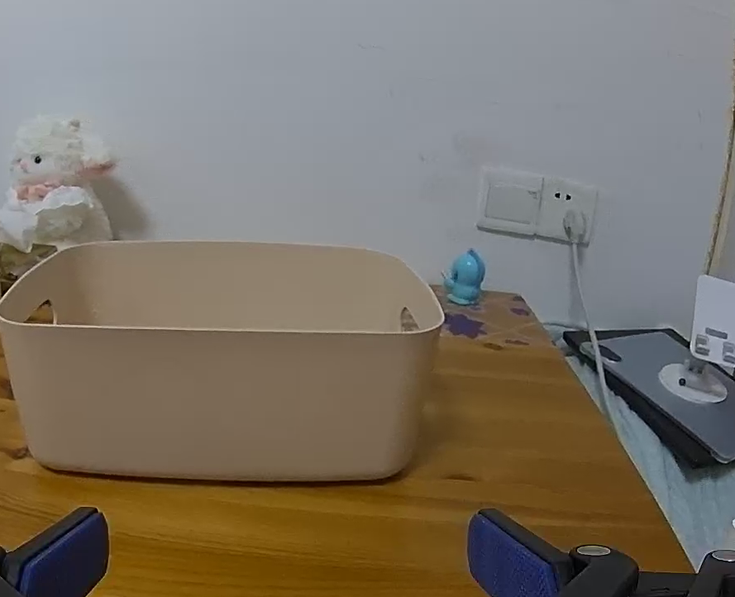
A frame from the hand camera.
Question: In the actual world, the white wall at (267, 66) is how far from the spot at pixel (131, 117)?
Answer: 7.7 inches.

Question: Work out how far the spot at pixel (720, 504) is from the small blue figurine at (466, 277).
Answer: 16.3 inches.

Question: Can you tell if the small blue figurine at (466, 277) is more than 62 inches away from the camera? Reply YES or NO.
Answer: NO.

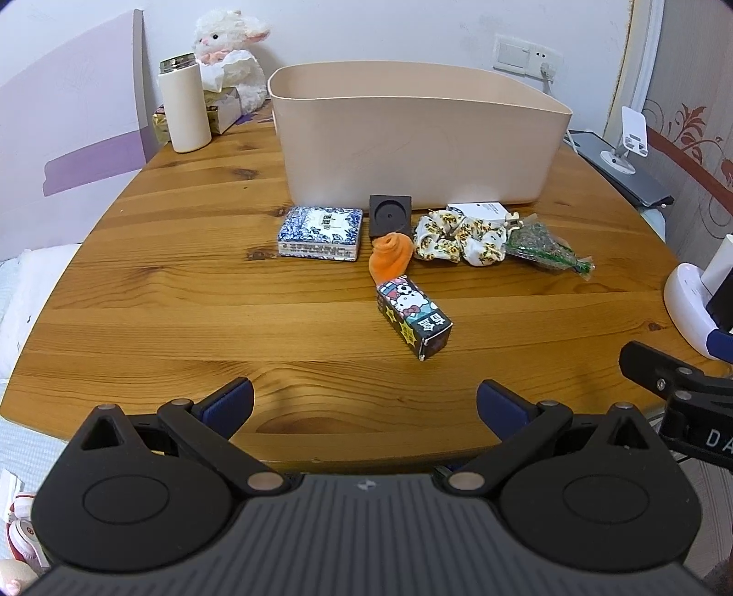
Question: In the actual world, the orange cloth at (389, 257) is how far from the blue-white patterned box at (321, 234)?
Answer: 2.5 inches.

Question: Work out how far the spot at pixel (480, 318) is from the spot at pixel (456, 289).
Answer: 1.2 inches.

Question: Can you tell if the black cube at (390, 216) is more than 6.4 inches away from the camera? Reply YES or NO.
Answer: YES.

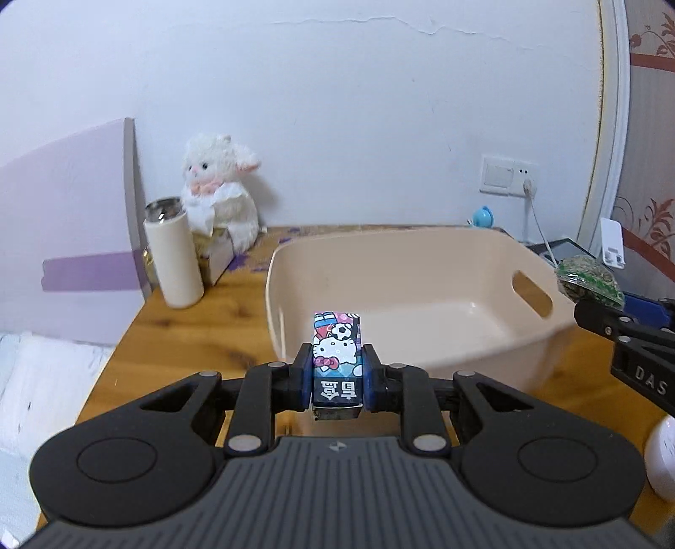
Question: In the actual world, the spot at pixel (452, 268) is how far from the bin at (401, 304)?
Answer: 3.2 inches.

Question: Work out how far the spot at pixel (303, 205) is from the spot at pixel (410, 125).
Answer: 11.1 inches.

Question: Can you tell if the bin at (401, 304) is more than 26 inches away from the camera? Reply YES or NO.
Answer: NO.

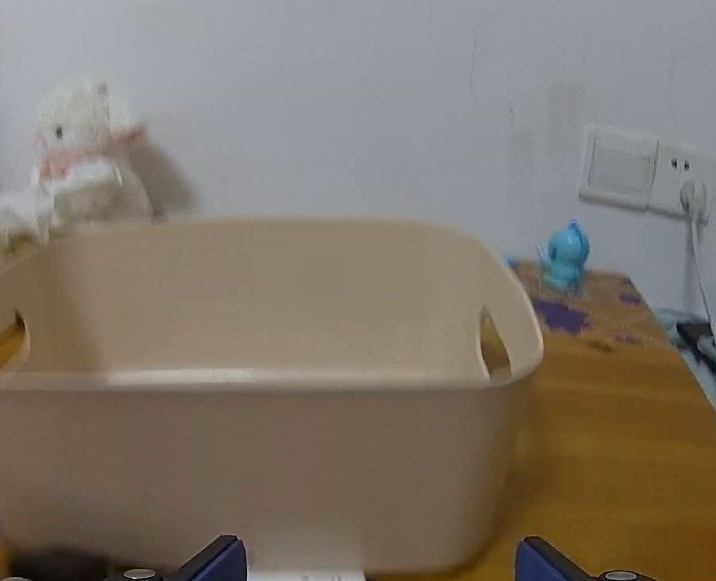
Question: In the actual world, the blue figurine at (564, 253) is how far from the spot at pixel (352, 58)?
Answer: 12.3 inches.

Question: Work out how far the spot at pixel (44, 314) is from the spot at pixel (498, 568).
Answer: 12.5 inches.

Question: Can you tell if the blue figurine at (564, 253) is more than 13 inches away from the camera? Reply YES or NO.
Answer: YES.

